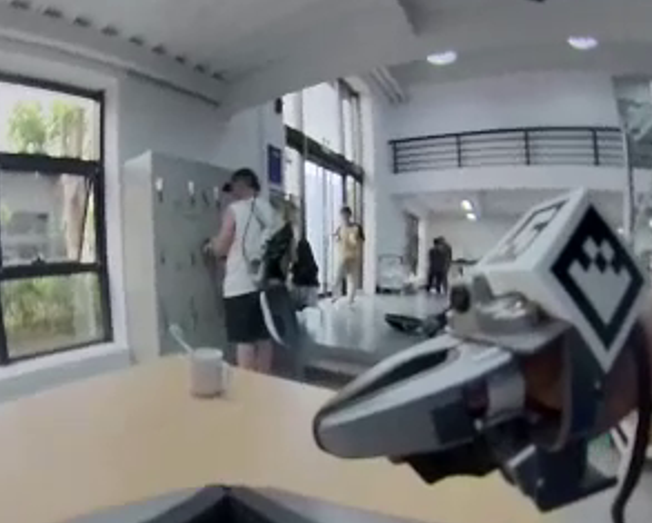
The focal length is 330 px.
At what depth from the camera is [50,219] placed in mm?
1897

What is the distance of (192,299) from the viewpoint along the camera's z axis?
2268mm

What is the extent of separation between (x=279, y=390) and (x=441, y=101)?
24.357 feet

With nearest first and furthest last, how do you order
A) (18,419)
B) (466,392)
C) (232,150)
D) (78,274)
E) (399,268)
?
(466,392) < (18,419) < (78,274) < (232,150) < (399,268)

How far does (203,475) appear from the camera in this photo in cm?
39.0

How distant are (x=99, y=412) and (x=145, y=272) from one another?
170.0 cm

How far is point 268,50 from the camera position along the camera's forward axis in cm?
266.0

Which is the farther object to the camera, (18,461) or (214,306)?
(214,306)

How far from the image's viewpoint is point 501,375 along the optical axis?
0.129 meters

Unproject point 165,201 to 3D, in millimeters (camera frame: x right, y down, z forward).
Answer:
(-1042, -439, 2071)

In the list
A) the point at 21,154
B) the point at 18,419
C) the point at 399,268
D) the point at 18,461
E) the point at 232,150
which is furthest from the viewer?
the point at 399,268

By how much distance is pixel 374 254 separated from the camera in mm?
6671

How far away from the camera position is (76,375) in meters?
1.747

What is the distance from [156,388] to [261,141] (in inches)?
135.51

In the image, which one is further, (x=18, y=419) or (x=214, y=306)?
(x=214, y=306)

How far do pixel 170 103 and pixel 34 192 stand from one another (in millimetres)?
1363

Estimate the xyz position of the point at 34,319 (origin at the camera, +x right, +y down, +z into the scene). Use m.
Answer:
(-2.058, 0.358, 1.750)

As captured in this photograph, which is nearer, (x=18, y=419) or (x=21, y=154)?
(x=18, y=419)

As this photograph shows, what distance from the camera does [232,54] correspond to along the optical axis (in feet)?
8.591

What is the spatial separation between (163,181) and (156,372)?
166.4 centimetres

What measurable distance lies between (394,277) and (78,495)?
6.716 metres

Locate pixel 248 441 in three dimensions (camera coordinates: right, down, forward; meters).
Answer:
(-0.116, 0.302, 0.498)

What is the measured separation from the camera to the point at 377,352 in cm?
268.5
